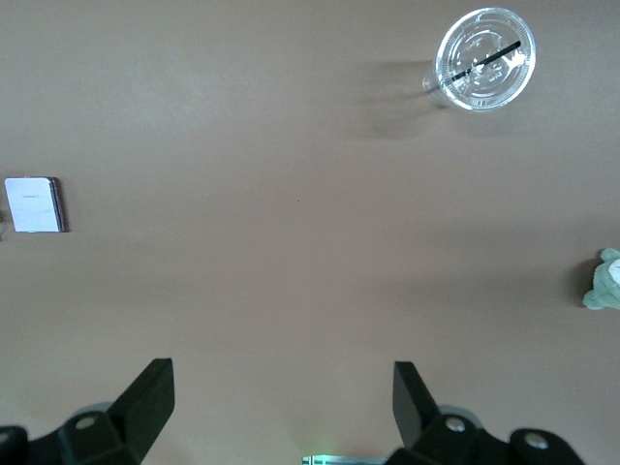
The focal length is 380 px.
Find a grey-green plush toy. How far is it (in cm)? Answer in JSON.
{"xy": [605, 281], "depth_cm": 52.4}
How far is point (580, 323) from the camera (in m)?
0.59
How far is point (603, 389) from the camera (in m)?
0.61
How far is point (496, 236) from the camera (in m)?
0.56
